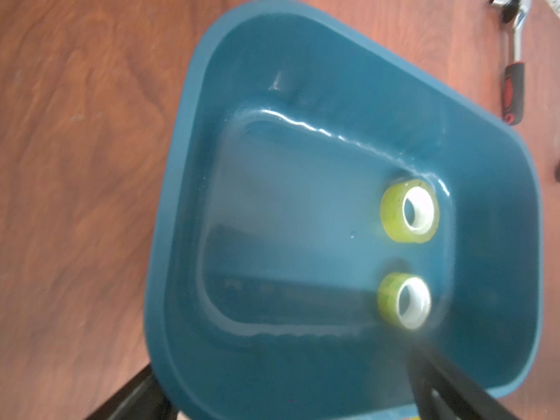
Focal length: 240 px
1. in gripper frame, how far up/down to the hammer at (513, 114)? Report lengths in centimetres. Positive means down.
-6.3
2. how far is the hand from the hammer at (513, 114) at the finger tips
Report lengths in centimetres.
34.9
